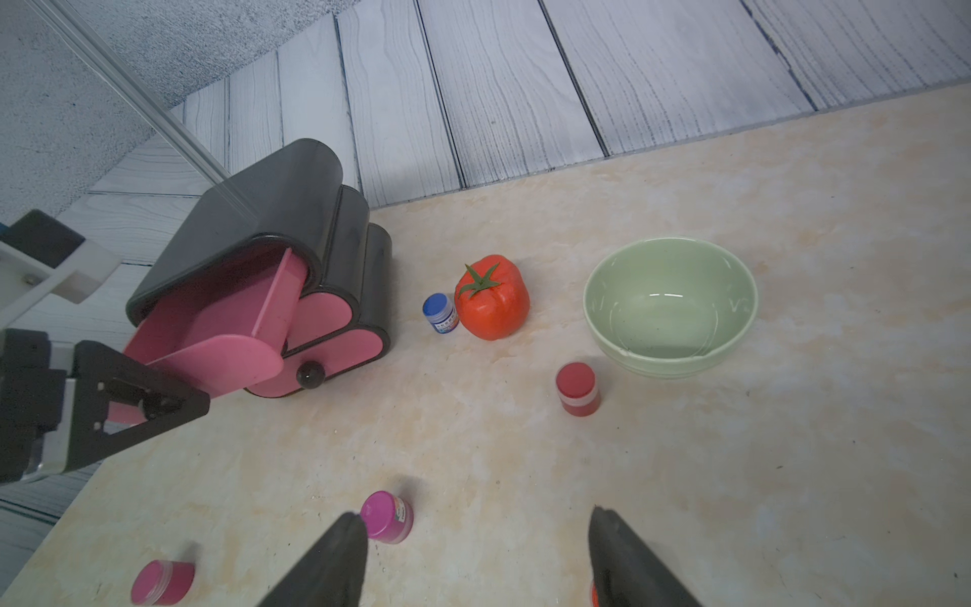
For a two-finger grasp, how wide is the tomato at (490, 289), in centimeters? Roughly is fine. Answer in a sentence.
Side to side, the width of the tomato at (490, 289) is about 7 centimeters.
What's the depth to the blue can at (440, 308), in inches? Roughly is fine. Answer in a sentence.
Measured from the camera, the blue can at (440, 308) is 15 inches away.
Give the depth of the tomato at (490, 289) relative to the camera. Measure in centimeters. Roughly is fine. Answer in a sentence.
The tomato at (490, 289) lies at roughly 32 centimeters from the camera.
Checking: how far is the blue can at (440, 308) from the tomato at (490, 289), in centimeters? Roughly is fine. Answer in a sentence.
The distance from the blue can at (440, 308) to the tomato at (490, 289) is 8 centimeters.
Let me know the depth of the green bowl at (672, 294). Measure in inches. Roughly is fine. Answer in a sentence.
Along the camera's viewing axis, the green bowl at (672, 294) is 12 inches out.
